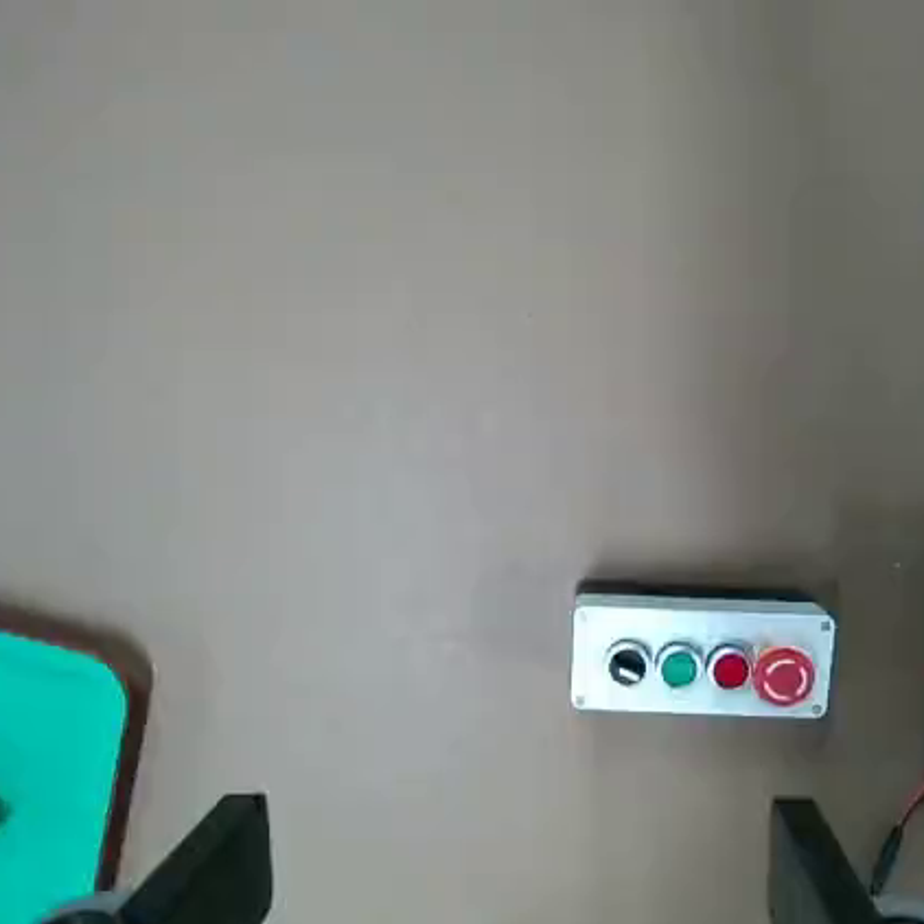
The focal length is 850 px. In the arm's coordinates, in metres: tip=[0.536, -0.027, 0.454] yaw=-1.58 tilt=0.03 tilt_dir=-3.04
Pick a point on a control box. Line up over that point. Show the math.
Control box: pixel (706, 653)
Where the gripper would land: (567, 504)
Offset right in the picture ~ 0.091 m
Offset up in the picture ~ -0.091 m
Picture right, in the arm's axes = (cos(yaw), sin(yaw)) = (cos(-1.58), sin(-1.58)) = (-0.009, -1.000)
Picture up, in the arm's axes = (-sin(yaw), cos(yaw)) = (1.000, -0.009)
Move = offset right * picture right + offset up * picture up = 0.091 * (-0.009, -1.000) + (-0.091) * (1.000, -0.009) = (-0.092, -0.090) m
New position = tip + move = (0.536, -0.027) + (-0.092, -0.090) = (0.444, -0.117) m
Distance to move = sqrt((-0.092)**2 + (-0.090)**2) = 0.129 m
Lined up before moving (within 0.02 m)? 0.129 >= 0.02, so no
